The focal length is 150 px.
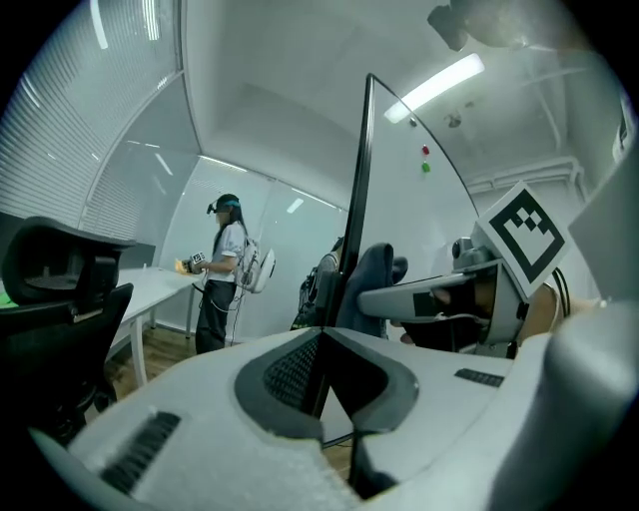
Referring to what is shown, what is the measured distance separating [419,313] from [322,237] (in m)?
2.365

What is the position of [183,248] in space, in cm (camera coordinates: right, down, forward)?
(-171.7, -11.9, 150.6)

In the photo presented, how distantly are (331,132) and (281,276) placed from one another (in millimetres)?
2684

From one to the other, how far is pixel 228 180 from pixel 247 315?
1.870 m

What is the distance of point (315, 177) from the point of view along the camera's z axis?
7.493ft

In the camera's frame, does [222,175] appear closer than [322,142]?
Yes

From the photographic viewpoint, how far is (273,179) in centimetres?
204.4

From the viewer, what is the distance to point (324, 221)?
8.050 ft

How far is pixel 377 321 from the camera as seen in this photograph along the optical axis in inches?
5.79

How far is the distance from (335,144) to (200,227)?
257.3 cm

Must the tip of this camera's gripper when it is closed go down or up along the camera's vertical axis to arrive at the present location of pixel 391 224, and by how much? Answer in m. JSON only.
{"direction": "up", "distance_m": 0.107}

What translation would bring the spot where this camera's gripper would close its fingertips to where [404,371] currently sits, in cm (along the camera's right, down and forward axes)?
(2.8, -0.4, -6.0)

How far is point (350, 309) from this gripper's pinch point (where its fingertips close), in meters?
0.052

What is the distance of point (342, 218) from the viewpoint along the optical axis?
2613mm

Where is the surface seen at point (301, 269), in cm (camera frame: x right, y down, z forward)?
(-28.8, 19.1, 225.7)

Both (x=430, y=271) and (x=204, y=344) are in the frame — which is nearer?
(x=430, y=271)

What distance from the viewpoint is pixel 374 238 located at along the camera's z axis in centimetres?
20.4

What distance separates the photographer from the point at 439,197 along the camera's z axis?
0.342m

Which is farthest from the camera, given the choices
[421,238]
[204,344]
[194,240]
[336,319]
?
[194,240]

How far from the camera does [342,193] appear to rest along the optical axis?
99.59 inches

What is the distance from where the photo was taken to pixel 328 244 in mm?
2496

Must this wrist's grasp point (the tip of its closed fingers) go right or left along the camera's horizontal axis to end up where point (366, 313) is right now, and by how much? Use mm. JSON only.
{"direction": "right", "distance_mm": 40}

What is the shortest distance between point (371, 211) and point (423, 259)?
6.53 inches

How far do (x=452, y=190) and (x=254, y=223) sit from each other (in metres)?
2.091

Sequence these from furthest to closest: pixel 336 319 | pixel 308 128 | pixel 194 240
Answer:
1. pixel 308 128
2. pixel 194 240
3. pixel 336 319

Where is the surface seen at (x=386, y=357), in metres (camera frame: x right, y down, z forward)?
(0.033, 0.049, 0.062)
